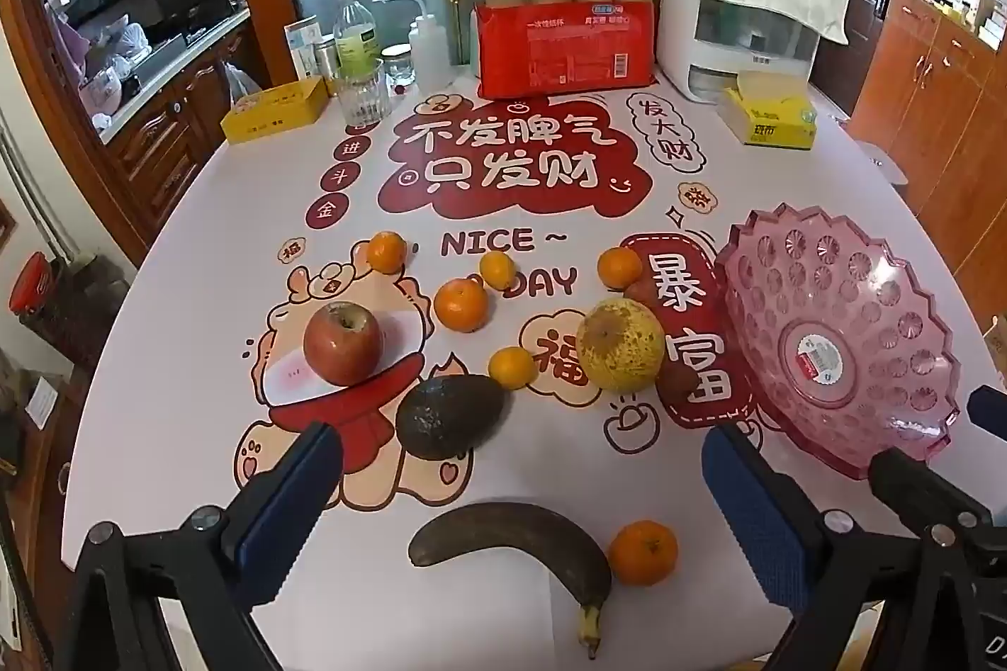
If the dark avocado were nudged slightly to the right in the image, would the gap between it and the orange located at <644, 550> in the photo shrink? yes
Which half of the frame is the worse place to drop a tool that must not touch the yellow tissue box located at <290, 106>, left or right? left
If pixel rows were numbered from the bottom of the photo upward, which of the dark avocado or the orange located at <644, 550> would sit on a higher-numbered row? the dark avocado
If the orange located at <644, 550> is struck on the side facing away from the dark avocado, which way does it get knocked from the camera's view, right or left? left
